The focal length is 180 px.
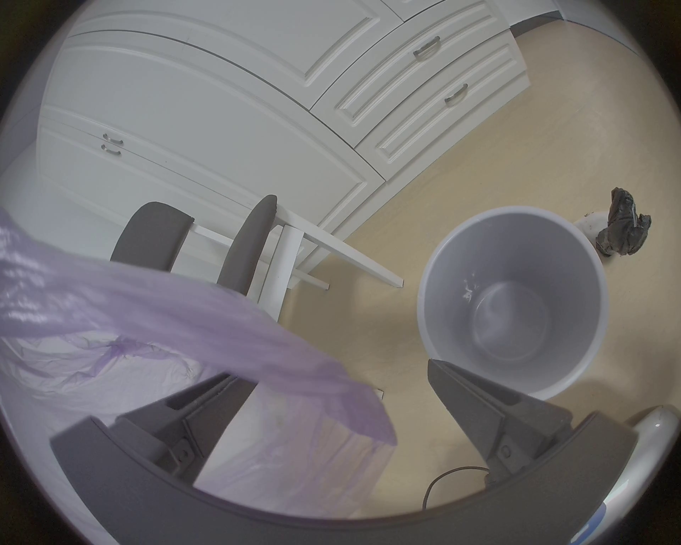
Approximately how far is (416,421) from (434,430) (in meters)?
0.050

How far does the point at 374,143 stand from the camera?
1.711 ft

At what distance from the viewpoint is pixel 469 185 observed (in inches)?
18.15

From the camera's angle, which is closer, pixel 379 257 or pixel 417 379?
pixel 417 379

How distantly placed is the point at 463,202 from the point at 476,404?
58.1cm

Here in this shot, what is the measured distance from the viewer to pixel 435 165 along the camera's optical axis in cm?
58.5

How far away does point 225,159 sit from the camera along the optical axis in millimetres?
473

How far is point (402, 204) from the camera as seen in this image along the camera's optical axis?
65.6cm

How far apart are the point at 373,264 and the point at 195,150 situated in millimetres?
659

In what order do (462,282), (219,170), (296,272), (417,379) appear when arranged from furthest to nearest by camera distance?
1. (296,272)
2. (219,170)
3. (417,379)
4. (462,282)

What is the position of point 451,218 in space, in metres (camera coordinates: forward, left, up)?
(0.481, -0.326, 0.161)

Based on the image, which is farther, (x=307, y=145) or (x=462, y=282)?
(x=307, y=145)

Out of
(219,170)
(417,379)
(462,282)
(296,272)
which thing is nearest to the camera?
(462,282)

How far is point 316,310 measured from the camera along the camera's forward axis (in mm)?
831

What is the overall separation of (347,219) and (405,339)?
20.73 inches

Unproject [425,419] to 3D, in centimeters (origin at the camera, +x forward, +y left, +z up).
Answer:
(34.3, -20.1, -35.0)

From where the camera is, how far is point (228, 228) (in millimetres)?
678

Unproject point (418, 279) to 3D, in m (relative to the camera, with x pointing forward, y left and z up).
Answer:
(0.508, -0.224, -0.017)

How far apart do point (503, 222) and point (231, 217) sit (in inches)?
31.72

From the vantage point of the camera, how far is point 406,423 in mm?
370

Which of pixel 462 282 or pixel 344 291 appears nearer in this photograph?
pixel 462 282

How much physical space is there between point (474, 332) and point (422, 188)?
512mm

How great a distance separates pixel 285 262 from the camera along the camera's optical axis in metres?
0.308
